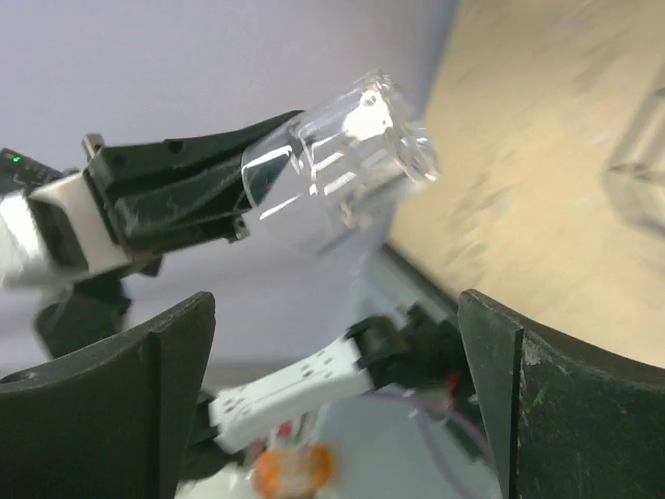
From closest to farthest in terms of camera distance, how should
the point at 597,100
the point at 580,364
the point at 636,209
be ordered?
1. the point at 580,364
2. the point at 636,209
3. the point at 597,100

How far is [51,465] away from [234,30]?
62.3 cm

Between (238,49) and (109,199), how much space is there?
448mm

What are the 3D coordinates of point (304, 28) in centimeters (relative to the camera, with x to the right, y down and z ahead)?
(-5.1, -33.7, 60.3)

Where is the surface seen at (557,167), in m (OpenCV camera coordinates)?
(0.241, -0.096, 0.448)

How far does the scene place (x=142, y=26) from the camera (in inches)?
20.85

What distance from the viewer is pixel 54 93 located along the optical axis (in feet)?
1.706

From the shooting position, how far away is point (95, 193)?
0.224m

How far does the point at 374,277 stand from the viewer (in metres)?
0.786

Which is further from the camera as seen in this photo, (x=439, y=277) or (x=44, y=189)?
(x=439, y=277)

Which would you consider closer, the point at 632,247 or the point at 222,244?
the point at 632,247

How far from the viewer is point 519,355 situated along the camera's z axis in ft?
0.322

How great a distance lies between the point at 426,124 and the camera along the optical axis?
2.200ft

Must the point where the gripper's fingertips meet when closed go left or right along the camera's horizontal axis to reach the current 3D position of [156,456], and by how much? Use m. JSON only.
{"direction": "left", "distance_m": 0.045}

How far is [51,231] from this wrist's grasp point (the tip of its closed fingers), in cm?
15.7

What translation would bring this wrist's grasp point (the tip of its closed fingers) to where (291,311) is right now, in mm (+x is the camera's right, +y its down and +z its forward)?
(-95, 96, 667)

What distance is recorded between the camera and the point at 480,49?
22.32 inches

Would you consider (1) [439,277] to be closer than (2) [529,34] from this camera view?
No

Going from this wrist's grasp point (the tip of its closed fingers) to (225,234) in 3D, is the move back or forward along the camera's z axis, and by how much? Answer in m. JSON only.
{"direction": "forward", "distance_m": 0.128}

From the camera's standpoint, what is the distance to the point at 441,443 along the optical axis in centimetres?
58.2

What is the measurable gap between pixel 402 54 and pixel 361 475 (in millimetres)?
761

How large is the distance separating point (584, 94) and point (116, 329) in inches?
19.89

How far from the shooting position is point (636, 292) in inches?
14.45

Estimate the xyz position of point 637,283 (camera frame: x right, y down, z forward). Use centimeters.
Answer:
(27.1, 2.6, 36.6)

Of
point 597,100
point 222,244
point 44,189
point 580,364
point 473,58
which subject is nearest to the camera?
point 580,364

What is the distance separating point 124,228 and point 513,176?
0.444 metres

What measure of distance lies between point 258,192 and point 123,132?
18.31 inches
